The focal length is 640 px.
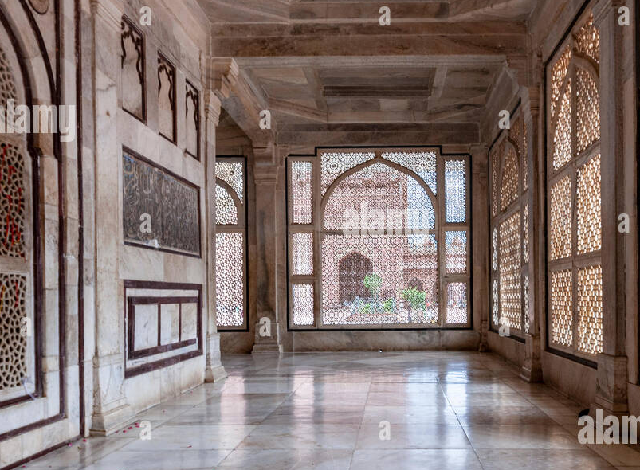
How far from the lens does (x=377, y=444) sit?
400 cm

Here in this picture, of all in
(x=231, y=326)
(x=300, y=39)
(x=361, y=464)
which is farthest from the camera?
(x=231, y=326)

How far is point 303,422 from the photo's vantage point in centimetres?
482

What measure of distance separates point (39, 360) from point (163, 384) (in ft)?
6.32

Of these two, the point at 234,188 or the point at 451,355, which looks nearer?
the point at 451,355

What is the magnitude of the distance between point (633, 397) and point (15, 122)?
4.22 meters

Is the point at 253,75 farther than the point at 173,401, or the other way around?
the point at 253,75

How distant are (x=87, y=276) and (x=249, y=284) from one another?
6.79 metres

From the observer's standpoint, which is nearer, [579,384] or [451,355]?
[579,384]

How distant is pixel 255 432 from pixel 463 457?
1.54 m

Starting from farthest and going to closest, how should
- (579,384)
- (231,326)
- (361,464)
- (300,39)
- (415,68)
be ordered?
1. (231,326)
2. (415,68)
3. (300,39)
4. (579,384)
5. (361,464)

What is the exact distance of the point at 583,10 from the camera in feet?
17.1

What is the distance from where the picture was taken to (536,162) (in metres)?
6.82

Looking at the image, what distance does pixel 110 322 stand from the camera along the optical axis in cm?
485

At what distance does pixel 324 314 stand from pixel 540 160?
553cm

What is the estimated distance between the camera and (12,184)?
391cm

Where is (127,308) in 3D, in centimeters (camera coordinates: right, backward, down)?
(-149, -518, 58)

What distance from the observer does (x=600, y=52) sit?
464cm

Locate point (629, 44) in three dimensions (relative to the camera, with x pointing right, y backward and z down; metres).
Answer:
(2.08, -4.20, -1.28)

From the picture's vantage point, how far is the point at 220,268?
11.5 m

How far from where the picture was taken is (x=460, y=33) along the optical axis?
7022 millimetres

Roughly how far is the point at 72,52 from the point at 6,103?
82 centimetres

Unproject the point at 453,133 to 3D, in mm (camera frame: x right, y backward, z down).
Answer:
(2330, -11152, -1771)
